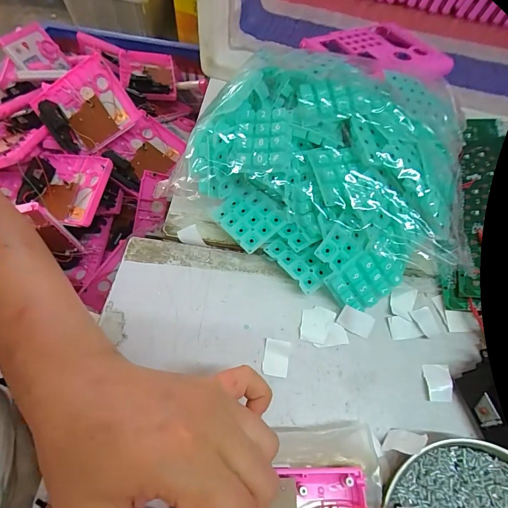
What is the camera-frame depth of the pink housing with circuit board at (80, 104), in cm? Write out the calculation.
Edges: (52, 136), (121, 84)
True size across the view: about 16.1 cm
Apparent size = sqrt((121 - 52)^2 + (136 - 84)^2) = 86 px
Focal length: about 340 px
Depth = focal length * true size / apparent size = 340 * 16.1 / 86 = 63.7 cm
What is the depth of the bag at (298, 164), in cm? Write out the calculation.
Edges: (162, 183), (460, 183)
True size across the view: about 27.4 cm
Apparent size = 460 - 162 = 298 px
Depth = focal length * true size / apparent size = 340 * 27.4 / 298 = 31.3 cm
